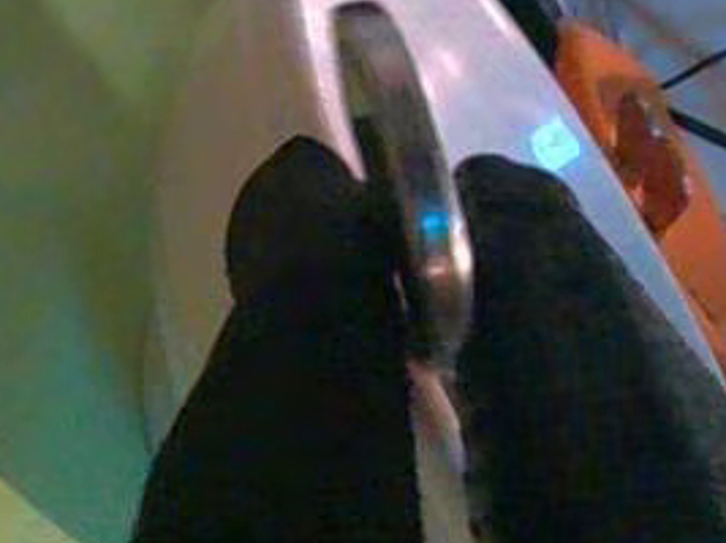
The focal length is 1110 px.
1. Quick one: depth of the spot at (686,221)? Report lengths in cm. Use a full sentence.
The spot at (686,221) lies at roughly 45.5 cm from the camera.
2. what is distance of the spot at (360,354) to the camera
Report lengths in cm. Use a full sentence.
In this image, the depth of the spot at (360,354) is roughly 7.3 cm.
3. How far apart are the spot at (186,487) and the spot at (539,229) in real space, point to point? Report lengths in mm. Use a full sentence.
From the spot at (186,487) to the spot at (539,229) it is 33 mm.
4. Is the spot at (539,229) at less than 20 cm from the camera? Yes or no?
yes
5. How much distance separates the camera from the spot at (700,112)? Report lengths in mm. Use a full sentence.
The spot at (700,112) sits 526 mm from the camera.
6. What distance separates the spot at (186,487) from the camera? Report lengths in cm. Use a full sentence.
The depth of the spot at (186,487) is 6.7 cm.
